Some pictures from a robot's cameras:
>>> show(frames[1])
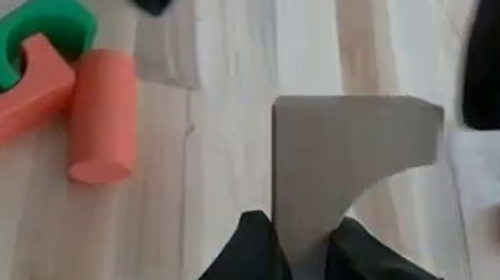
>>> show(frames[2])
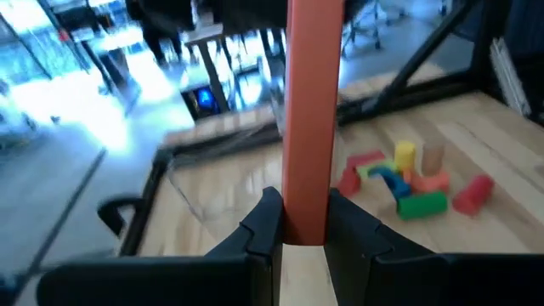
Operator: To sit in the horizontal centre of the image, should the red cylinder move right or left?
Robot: left
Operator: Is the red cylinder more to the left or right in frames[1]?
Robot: left
